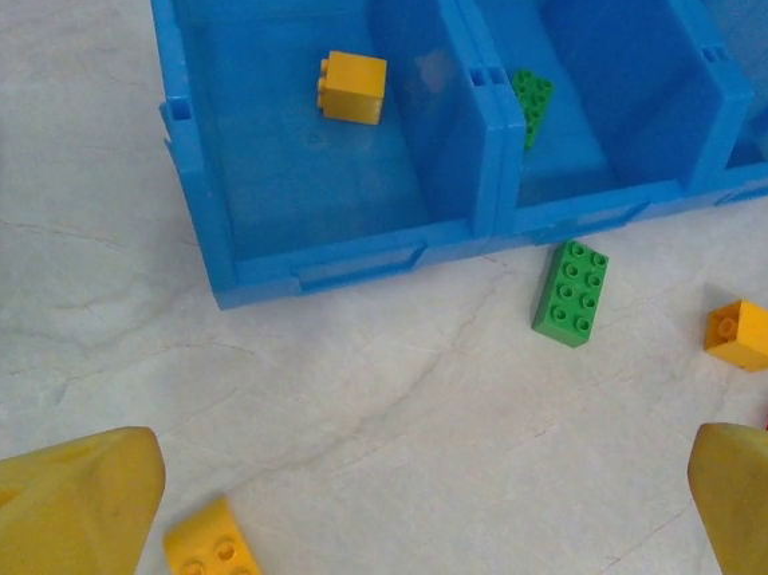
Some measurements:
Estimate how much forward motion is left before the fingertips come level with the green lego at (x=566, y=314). 21.0cm
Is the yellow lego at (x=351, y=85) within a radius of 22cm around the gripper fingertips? no
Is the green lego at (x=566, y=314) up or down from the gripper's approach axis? down
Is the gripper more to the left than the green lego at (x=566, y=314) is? yes
